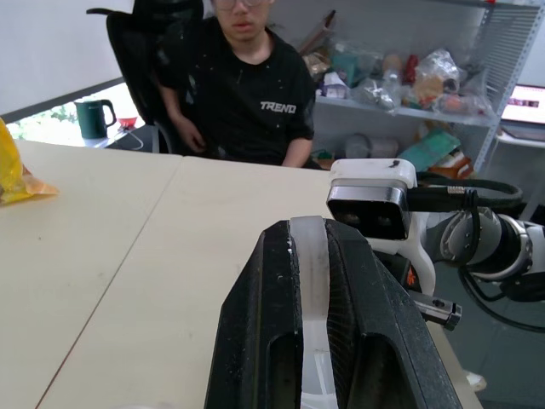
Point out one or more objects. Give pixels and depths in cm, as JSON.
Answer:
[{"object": "person", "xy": [248, 77], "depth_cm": 95.9}]

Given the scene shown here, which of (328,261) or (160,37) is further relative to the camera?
(160,37)

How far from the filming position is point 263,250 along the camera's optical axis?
0.081 meters

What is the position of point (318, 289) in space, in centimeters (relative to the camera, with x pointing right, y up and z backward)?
(1.2, -2.1, -8.4)

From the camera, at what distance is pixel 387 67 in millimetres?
1515

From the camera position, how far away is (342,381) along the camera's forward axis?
66 millimetres

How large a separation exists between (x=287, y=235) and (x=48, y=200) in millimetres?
531

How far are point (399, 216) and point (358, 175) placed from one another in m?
0.030

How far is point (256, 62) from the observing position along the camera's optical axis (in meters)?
0.950

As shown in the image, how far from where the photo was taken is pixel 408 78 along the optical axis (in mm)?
1535

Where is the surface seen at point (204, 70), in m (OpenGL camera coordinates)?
(-0.188, 0.389, -0.950)

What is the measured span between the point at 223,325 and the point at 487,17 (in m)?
1.926

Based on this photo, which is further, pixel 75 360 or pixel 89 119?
pixel 89 119

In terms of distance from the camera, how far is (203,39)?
3.020 ft

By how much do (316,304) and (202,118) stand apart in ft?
3.342

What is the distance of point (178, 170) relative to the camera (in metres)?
0.631

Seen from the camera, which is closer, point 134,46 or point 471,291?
point 471,291

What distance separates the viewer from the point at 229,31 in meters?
0.876
